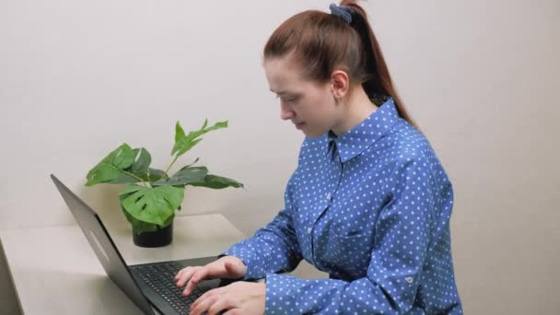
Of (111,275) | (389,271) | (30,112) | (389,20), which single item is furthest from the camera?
(389,20)

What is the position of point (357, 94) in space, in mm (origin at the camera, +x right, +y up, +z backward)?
(155, 126, -1354)

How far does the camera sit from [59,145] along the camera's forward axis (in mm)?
1832

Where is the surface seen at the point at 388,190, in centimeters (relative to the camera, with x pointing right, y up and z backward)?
(20, -6, -125)

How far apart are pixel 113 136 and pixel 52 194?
0.75ft

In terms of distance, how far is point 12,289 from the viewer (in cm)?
193

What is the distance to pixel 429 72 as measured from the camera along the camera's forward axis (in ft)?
7.40

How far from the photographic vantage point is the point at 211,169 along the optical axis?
6.58ft

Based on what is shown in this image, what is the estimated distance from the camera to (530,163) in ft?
8.23

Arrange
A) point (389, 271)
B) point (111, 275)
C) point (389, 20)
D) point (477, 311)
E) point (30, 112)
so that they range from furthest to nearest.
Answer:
point (477, 311), point (389, 20), point (30, 112), point (111, 275), point (389, 271)

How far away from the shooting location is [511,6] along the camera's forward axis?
7.66 feet

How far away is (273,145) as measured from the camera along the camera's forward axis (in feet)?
6.82

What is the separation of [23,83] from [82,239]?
0.43 meters

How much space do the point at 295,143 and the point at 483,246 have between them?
0.89 meters

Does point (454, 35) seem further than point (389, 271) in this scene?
Yes

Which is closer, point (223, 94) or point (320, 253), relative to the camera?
point (320, 253)

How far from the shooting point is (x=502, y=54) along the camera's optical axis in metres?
2.36

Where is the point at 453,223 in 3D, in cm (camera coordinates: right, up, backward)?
(62, -24, -244)

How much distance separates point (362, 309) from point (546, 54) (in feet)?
5.31

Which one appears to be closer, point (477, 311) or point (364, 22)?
point (364, 22)

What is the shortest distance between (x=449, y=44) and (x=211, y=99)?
85 cm

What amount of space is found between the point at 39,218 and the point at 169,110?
18.3 inches

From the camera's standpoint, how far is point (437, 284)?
1308 millimetres
